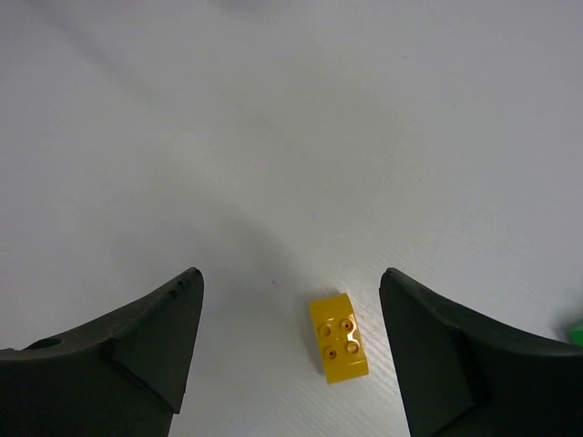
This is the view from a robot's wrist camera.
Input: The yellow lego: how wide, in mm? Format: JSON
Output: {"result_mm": 30}
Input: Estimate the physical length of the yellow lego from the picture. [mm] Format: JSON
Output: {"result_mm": 58}
